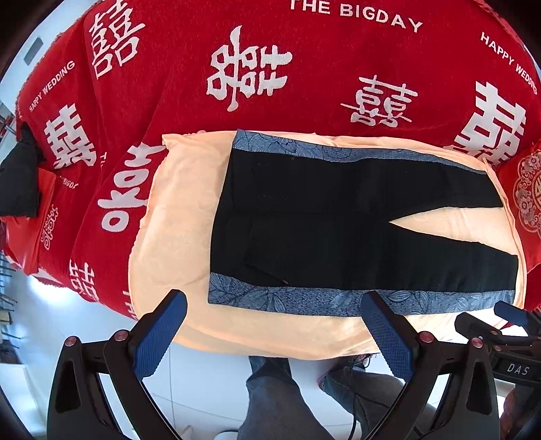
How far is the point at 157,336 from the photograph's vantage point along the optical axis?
75mm

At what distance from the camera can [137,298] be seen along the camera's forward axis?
36.6 centimetres

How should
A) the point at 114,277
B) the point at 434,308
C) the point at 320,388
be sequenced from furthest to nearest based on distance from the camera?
the point at 320,388 > the point at 114,277 > the point at 434,308

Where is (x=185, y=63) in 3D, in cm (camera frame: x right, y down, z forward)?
(-19.2, -37.5, 33.2)

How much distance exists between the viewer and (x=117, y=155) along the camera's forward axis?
50.9cm

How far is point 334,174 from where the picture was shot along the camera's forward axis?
42.3 centimetres

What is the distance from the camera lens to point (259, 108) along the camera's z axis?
432 mm

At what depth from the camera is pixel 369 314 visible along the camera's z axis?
0.320 feet

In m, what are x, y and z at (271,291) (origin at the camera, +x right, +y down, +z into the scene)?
(0.001, 0.101, 0.332)

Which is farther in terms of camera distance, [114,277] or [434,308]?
[114,277]

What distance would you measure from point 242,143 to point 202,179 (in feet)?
0.39

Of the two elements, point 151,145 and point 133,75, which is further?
point 151,145

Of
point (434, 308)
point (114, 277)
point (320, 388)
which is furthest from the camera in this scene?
point (320, 388)

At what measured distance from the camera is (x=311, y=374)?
0.68m

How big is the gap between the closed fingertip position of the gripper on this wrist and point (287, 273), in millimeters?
215

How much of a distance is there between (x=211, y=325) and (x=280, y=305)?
13.6cm

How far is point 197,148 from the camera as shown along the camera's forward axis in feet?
1.56

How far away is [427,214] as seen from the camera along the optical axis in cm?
35.7

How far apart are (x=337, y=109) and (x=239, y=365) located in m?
0.94

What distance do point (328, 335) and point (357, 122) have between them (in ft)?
1.57

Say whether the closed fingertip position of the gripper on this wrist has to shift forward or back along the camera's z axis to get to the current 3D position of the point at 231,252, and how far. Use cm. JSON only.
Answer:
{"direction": "forward", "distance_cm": 22.2}

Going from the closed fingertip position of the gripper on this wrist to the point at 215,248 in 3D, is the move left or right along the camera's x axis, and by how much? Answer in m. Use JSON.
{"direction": "left", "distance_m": 0.097}

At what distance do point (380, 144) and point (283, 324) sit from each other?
471 mm

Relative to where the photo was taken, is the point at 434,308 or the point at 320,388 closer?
the point at 434,308

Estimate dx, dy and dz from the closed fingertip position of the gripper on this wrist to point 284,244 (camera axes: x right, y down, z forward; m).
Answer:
(0.024, -0.008, 0.224)

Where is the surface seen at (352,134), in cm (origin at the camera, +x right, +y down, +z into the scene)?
(21.0, -24.2, 46.5)

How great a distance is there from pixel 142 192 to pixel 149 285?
0.787 feet
